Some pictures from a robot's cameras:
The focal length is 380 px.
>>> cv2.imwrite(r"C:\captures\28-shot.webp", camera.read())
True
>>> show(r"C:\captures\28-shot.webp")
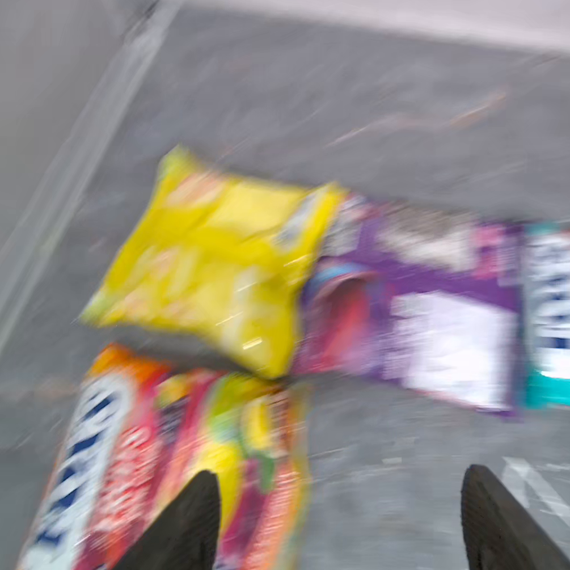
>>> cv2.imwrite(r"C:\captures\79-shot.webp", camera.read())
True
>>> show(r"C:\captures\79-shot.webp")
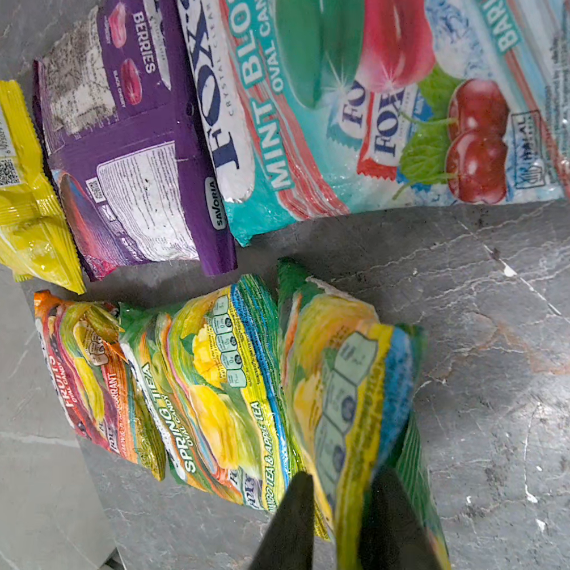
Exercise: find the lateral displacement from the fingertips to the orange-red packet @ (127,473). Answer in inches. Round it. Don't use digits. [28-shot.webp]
Left: four inches
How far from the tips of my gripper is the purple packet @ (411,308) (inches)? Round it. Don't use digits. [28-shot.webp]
Six inches
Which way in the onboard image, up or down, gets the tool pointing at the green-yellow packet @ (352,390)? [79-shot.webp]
Up
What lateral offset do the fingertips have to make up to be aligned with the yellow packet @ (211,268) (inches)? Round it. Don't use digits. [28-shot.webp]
Left: three inches
